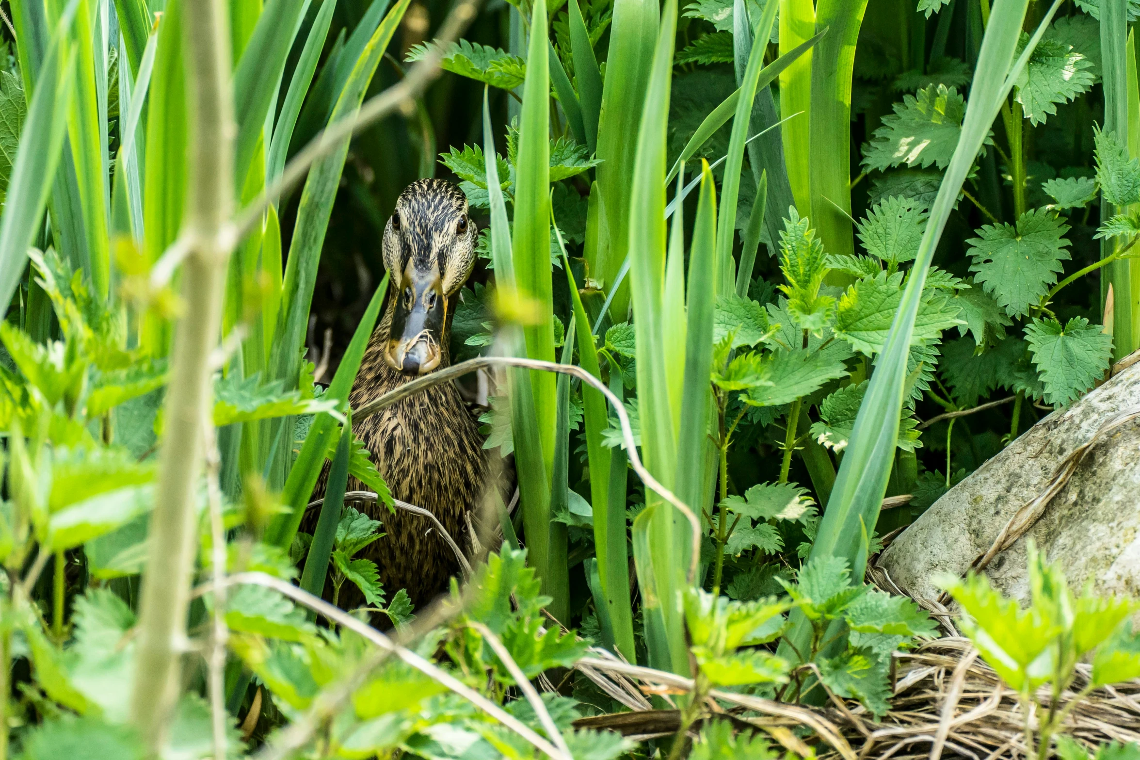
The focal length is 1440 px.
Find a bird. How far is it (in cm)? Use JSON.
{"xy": [425, 418], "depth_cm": 109.3}
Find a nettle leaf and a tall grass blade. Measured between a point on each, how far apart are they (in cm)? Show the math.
Nettle leaf: pixel (881, 310), depth ≈ 87.9 cm
Tall grass blade: pixel (323, 429), depth ≈ 79.6 cm
Difference across the image ≈ 33.4 cm
Depth difference = 87.9 − 79.6 = 8.3 cm
Distance = √(difference across the image² + depth difference²) = √(33.4² + 8.3²) = 34.4 cm
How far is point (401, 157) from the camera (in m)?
1.438
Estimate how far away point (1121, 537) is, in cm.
87.1
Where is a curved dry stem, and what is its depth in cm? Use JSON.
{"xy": [564, 370], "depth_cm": 78.2}
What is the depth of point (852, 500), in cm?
80.3
